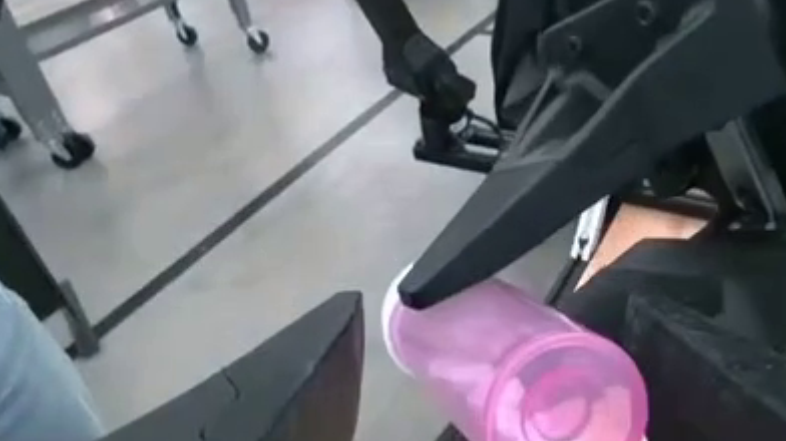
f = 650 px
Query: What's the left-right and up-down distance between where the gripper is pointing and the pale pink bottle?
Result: 0.004 meters right / 0.001 meters down.
